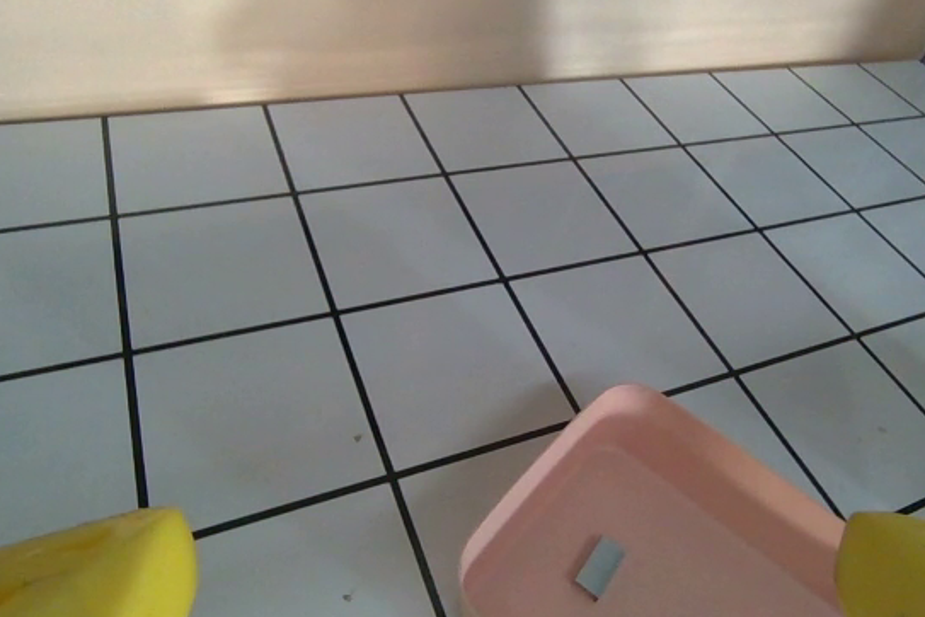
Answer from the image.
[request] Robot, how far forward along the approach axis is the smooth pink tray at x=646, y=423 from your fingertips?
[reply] 0.187 metres
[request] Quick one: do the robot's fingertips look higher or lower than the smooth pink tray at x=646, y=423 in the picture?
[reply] lower
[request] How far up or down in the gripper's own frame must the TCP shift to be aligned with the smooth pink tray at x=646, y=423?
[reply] down by 0.119 metres
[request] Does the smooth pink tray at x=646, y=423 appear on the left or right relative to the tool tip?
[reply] right
